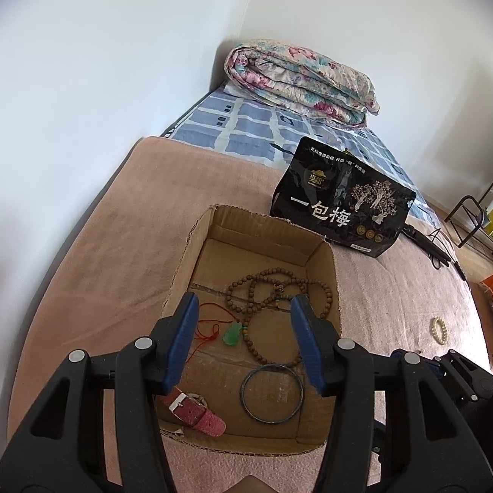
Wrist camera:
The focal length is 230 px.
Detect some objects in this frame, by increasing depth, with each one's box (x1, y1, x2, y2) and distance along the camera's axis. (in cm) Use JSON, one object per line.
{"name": "red leather strap", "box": [158, 387, 226, 437], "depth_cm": 13.8}
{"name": "green jade pendant", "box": [222, 322, 242, 346], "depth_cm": 24.3}
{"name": "cardboard box", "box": [156, 206, 339, 455], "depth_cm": 32.7}
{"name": "black snack bag", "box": [270, 137, 416, 257], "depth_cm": 34.7}
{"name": "black hair straightener", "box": [402, 224, 466, 281], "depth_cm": 47.7}
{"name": "folded floral quilt", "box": [225, 39, 379, 128], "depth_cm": 83.6}

